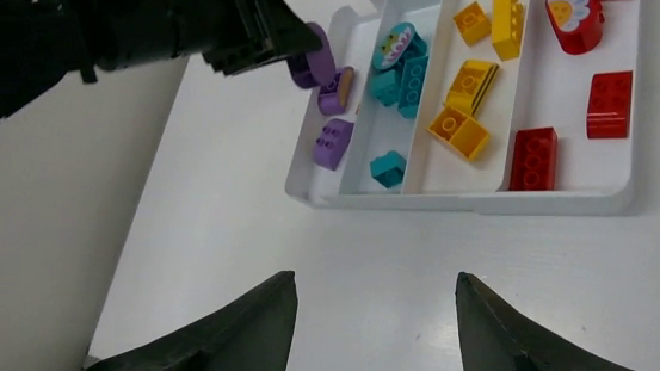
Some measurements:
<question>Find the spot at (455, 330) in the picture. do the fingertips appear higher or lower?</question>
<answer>higher</answer>
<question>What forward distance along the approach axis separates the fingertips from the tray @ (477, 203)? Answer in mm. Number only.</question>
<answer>203</answer>
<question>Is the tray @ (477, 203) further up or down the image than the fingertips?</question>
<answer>up</answer>
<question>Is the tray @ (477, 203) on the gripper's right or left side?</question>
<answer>right</answer>
